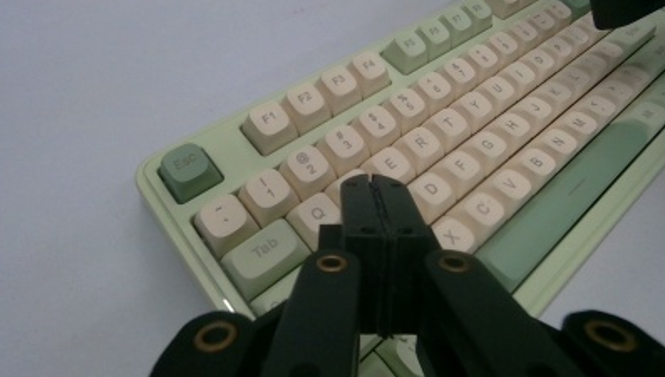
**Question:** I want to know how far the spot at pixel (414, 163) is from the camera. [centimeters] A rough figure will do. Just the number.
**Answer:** 15

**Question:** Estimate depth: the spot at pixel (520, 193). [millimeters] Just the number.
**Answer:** 147

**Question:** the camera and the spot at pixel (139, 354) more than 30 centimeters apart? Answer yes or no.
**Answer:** No.

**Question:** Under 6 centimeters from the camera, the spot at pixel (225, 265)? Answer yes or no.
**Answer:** No.

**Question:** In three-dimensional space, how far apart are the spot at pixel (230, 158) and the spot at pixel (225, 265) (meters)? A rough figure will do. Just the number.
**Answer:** 0.05

